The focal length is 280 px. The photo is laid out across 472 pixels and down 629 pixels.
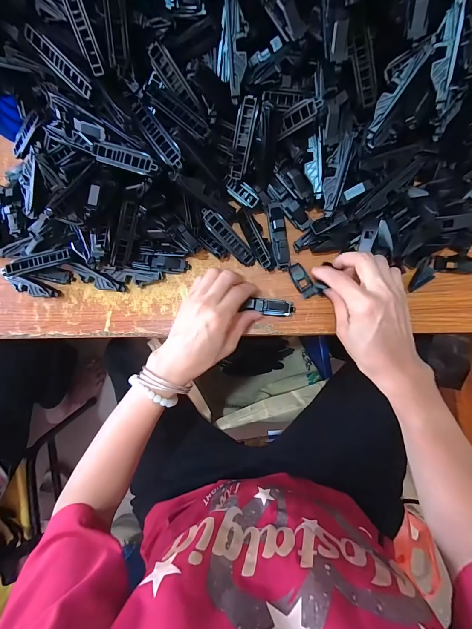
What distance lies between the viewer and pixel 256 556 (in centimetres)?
24.2

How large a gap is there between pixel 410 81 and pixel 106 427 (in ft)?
1.52

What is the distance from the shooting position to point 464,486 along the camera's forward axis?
26.1 centimetres

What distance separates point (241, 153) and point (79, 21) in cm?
18.1

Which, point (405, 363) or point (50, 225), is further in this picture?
point (50, 225)

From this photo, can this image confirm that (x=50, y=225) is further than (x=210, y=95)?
Yes

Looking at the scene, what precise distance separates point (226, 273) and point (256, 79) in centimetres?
18.9

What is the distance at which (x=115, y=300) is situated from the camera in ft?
1.16

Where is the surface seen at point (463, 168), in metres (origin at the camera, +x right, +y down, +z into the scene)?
(0.247, -0.159, 0.332)

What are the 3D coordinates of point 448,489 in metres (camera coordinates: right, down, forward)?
(0.194, 0.162, 0.272)

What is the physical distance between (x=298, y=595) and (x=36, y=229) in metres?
0.45

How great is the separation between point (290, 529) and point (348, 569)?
53 mm

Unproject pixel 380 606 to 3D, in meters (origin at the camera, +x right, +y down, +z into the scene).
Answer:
(0.101, 0.208, 0.203)

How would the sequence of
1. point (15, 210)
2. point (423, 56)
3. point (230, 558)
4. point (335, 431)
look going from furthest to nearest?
point (335, 431), point (15, 210), point (423, 56), point (230, 558)

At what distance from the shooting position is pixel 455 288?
33.9 centimetres

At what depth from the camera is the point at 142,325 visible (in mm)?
348

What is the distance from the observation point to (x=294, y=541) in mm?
252

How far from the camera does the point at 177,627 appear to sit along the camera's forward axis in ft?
0.59

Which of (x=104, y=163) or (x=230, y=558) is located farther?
(x=104, y=163)

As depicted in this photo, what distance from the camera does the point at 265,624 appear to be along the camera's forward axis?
195 mm

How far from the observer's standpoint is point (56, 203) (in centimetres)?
27.9

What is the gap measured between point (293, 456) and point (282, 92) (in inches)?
20.50

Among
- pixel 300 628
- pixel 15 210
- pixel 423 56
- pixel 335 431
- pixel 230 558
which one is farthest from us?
pixel 335 431
